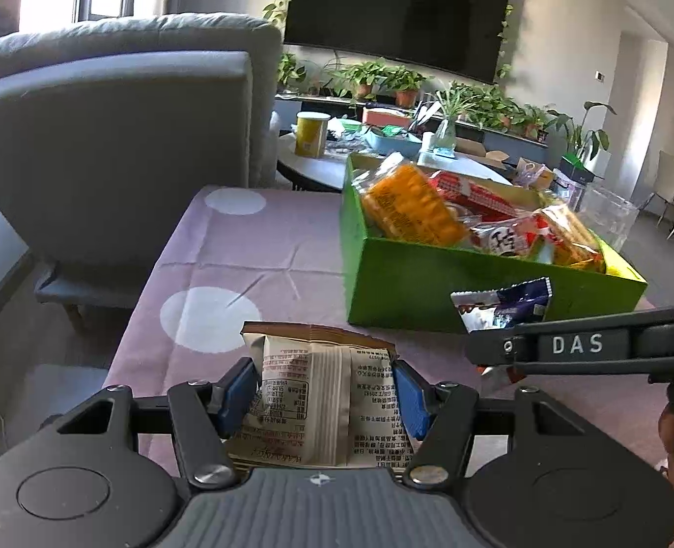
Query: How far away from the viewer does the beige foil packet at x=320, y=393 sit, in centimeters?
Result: 12.6 cm
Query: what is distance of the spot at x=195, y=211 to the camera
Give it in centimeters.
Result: 36.5 cm
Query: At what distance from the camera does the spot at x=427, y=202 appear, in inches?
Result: 9.4 in
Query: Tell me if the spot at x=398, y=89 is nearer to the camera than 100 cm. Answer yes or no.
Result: no
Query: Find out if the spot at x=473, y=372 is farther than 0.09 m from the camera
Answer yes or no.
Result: yes
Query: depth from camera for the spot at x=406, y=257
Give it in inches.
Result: 8.9 in
